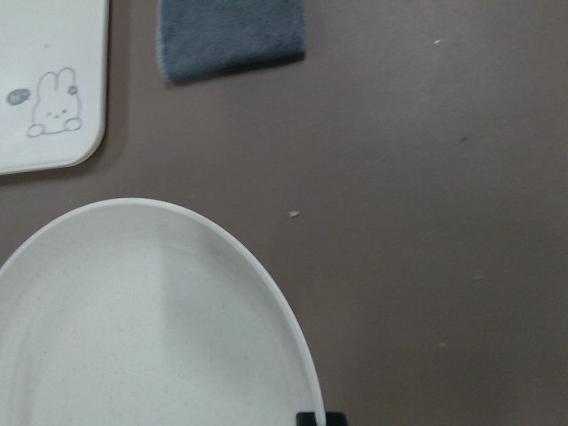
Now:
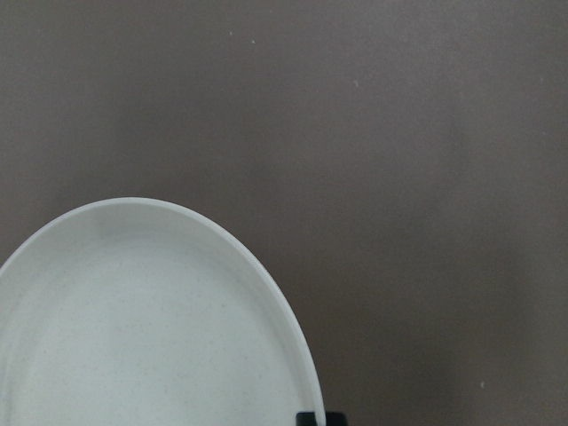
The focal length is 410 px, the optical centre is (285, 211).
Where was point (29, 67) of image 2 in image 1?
out of view
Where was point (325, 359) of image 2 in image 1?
out of view
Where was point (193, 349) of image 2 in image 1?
out of view
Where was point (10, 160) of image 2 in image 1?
out of view
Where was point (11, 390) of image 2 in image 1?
out of view
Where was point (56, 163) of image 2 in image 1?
out of view
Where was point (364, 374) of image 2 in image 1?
out of view
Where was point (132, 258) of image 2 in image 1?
out of view
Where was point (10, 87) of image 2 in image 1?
out of view
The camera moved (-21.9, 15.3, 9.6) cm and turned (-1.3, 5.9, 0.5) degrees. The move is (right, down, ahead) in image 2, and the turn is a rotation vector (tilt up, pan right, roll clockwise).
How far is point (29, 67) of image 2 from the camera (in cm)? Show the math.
Match in image 1: out of view, so can't triangulate
Depth ~ 24.9 cm
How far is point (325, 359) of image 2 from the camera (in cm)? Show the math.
Match in image 1: out of view, so can't triangulate
Depth ~ 19.9 cm
